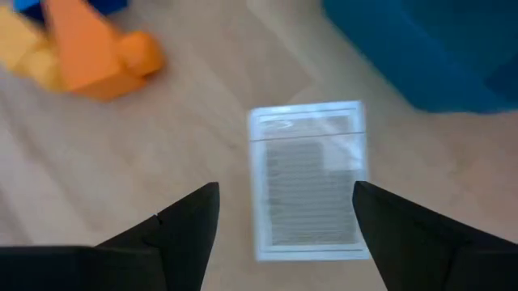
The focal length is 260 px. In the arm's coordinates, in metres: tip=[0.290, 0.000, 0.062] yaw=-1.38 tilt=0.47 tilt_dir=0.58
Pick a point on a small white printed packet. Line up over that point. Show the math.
Small white printed packet: pixel (307, 182)
Where the gripper would land: (294, 182)
Offset right in the picture ≈ 0.008 m
Offset up in the picture ≈ -0.001 m
Picture right, in the arm's axes = (cos(yaw), sin(yaw)) = (cos(-1.38), sin(-1.38)) = (0.190, -0.982)
Picture up, in the arm's axes = (-sin(yaw), cos(yaw)) = (0.982, 0.190)
Move = offset right × picture right + offset up × picture up = 0.008 × (0.190, -0.982) + (-0.001) × (0.982, 0.190) = (0.001, -0.008) m
New position = tip + move = (0.290, 0.000) + (0.001, -0.008) = (0.291, -0.008) m
Length of the move = √(0.001² + (-0.008)²) = 0.008 m
Lined up to begin with (within 0.02 m)? 0.008 < 0.02, so yes
